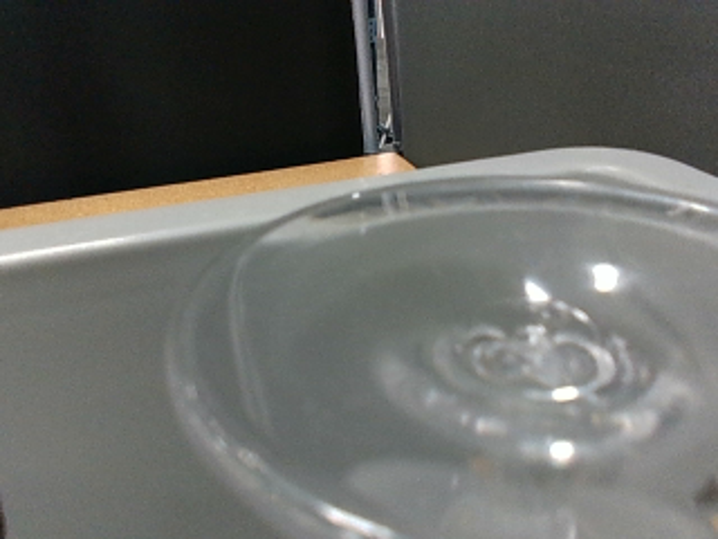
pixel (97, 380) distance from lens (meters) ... 0.139
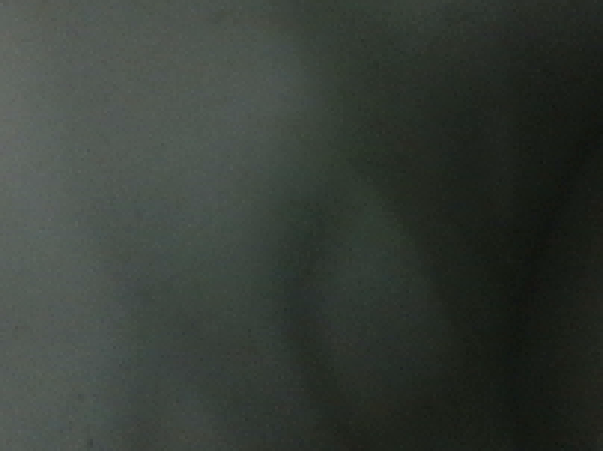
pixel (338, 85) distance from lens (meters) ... 0.101
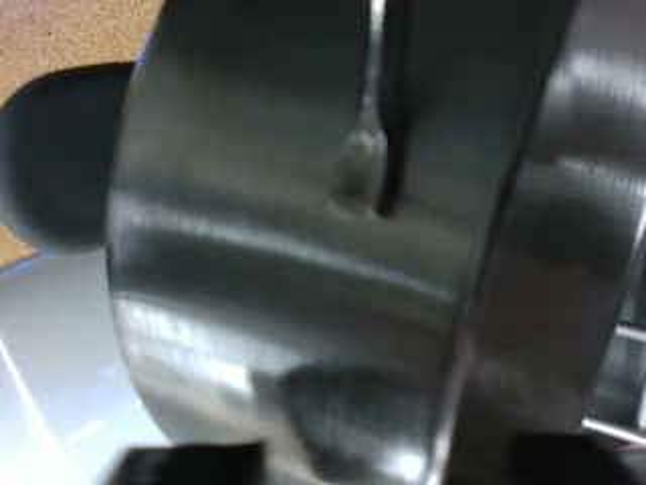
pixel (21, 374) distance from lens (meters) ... 0.141
